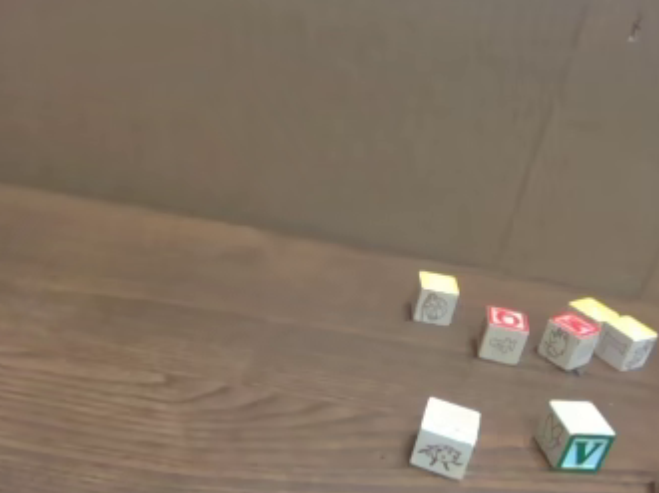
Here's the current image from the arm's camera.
the small pale wooden cube located at (x=452, y=424) grasp width (cm): 3
camera depth of the small pale wooden cube located at (x=452, y=424) (cm): 35
